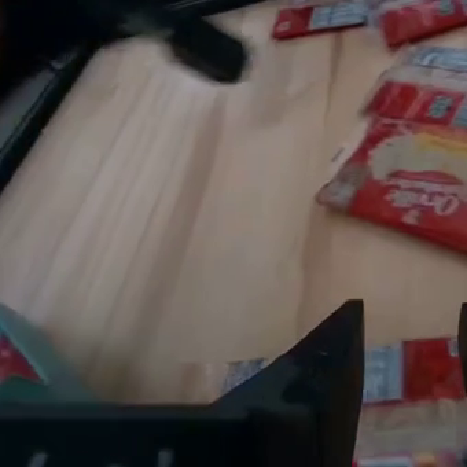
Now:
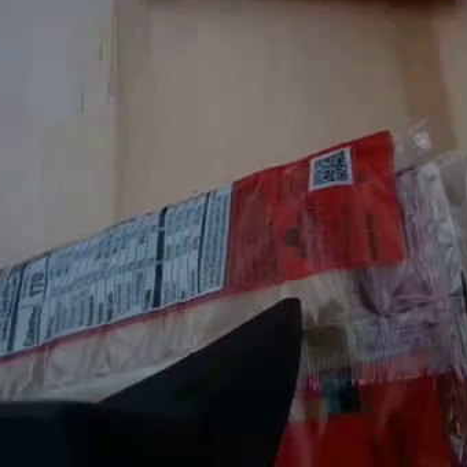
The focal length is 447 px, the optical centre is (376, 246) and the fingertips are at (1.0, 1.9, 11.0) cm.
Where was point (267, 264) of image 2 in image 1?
[429, 388]
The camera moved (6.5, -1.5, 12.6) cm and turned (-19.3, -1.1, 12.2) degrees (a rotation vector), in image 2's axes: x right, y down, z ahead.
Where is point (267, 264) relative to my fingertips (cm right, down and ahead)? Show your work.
Same point in image 1: (429, 388)
Lens distortion: small
Without the rotation = (429, 388) rotated by (19.3, 1.1, -12.2) degrees = (447, 220)
Shift in x = 447 - 267 = 180 px
Pixels from centre = 447 - 376 = 71 px
Depth = (focal length * move right - pixels from centre * move ahead) / shift = (447 * 6.5 - 71 * 12.6) / 180 = (2905.5 - 894.6) / 180 = 2010.9 / 180 = 11.2 cm
Right of the camera = (x - centre x) * depth / focal length = (267 - 376) * 11.2 / 447 = -2.7 cm
Down from the camera = (y - centre y) * depth / focal length = (264 - 246) * 11.2 / 447 = 0.5 cm
From the fingertips = (right, down, depth) - fingertips = (-2.7, 0.5, 11.2) - (1.0, 1.9, 11.0) = (-3.7, -1.4, 0.2) cm
Between the fingers? maybe
